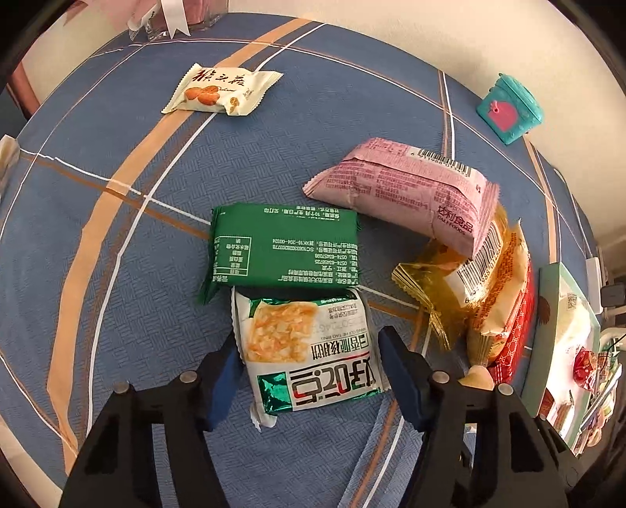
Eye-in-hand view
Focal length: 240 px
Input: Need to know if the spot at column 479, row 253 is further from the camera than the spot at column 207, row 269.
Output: nope
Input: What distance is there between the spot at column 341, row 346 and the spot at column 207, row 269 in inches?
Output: 3.2
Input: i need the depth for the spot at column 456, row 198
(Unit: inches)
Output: 3.8
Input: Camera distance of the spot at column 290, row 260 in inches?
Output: 4.2
